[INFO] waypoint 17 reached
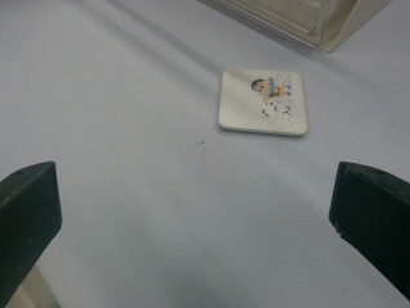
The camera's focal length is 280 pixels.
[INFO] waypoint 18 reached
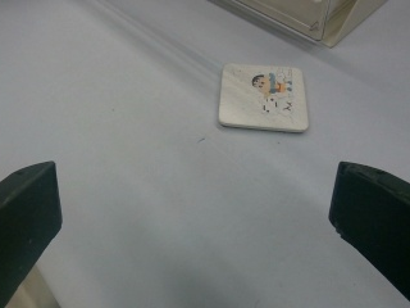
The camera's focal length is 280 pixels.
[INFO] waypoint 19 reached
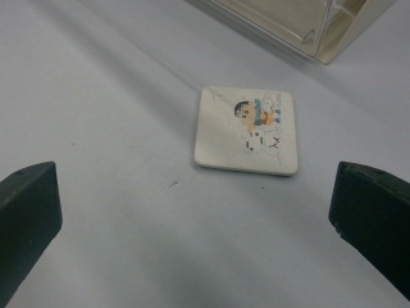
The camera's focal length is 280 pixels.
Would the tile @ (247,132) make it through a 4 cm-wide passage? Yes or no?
no

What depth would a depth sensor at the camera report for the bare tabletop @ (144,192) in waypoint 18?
It's 16.7 cm away.

